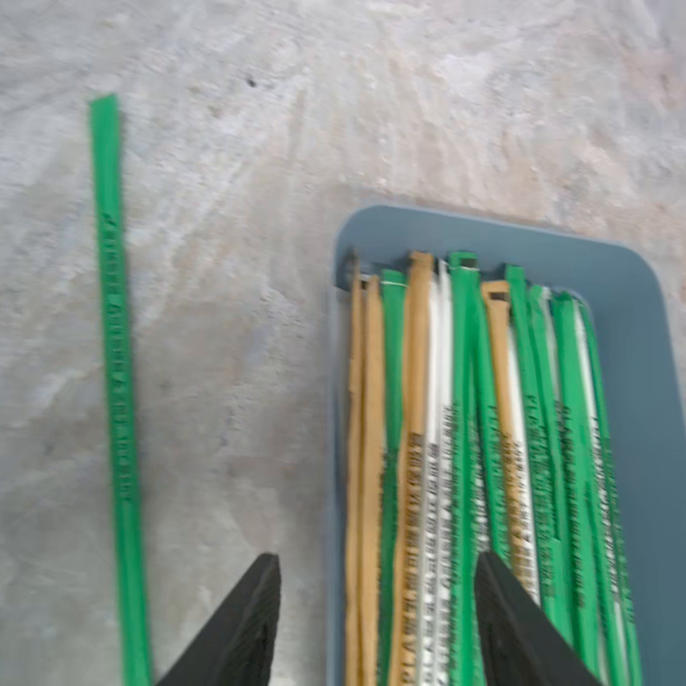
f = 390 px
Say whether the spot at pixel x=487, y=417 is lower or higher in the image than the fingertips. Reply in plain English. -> In the image, the spot at pixel x=487, y=417 appears higher than the fingertips.
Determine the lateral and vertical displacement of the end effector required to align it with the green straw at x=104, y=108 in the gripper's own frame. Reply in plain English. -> Correction is 5.0 inches left and 3.9 inches up.
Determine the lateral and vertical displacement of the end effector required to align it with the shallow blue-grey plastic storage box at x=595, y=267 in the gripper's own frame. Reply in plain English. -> Correction is 4.8 inches right and 1.0 inches up.
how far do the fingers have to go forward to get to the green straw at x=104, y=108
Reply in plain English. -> Around 5.5 inches to go.
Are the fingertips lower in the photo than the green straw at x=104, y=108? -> Yes.
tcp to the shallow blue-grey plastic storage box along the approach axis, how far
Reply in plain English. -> Approximately 6.1 inches.
